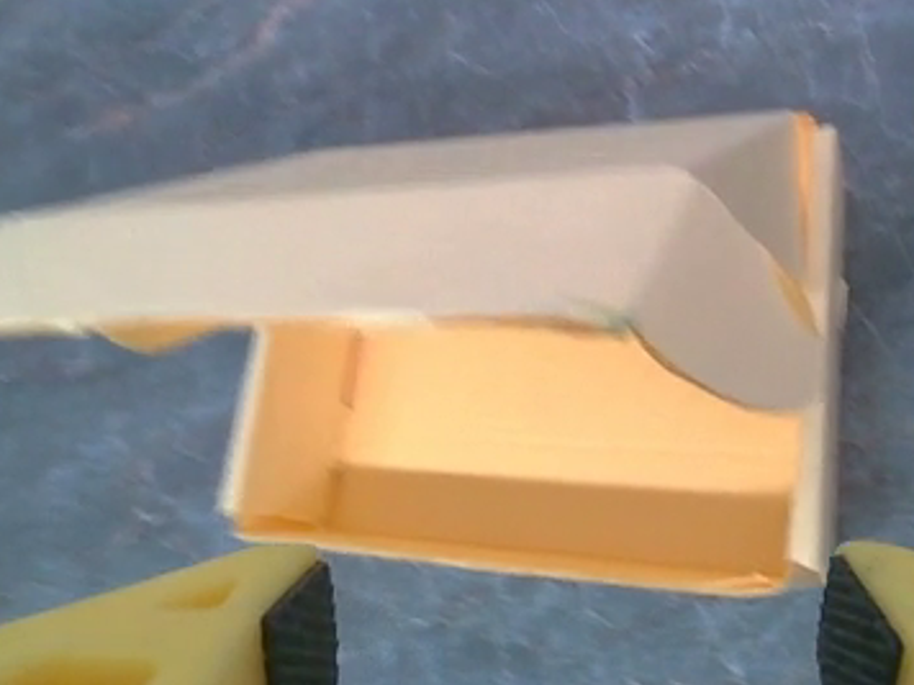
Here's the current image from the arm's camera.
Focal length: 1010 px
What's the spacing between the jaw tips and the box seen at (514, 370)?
Around 195 mm
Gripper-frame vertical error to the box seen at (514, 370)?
Down: 95 mm
